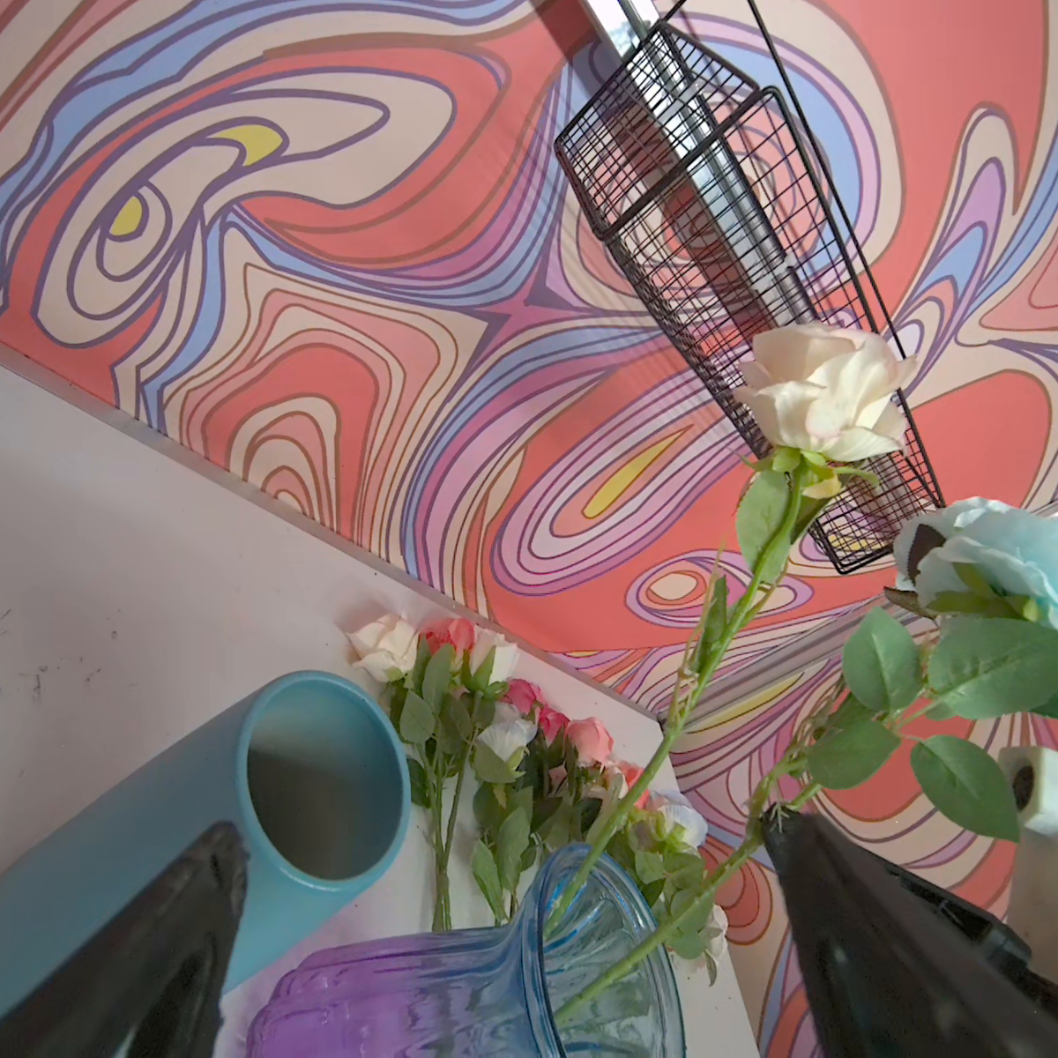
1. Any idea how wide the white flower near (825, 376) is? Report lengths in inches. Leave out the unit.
2.6
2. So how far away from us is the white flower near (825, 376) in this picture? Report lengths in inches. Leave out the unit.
9.7
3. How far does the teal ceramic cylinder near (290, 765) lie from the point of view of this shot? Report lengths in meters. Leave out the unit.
0.242
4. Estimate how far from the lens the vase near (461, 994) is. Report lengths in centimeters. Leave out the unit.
26.0
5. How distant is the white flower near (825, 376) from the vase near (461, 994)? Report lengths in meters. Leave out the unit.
0.294
